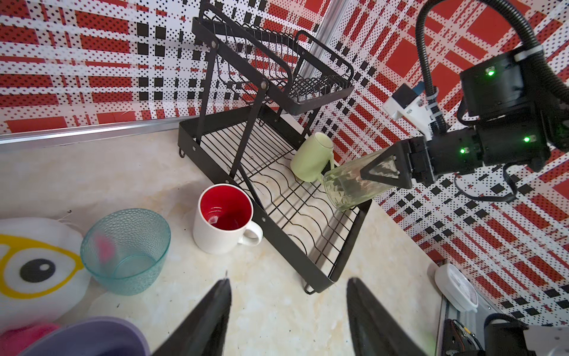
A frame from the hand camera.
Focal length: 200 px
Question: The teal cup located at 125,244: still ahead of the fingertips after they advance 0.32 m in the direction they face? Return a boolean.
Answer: False

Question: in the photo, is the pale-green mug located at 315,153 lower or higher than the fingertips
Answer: Higher

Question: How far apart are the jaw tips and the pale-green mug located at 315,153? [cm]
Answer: 40.4

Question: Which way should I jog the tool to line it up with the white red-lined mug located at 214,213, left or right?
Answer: left

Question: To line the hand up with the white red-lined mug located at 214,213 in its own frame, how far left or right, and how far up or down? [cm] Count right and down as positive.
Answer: [-13.3, 13.2]

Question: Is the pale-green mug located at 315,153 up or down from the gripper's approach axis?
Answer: down

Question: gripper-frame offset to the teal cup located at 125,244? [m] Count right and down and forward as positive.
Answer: [-0.216, 0.107, 0.136]

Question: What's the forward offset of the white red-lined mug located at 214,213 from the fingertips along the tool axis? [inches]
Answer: 9.2

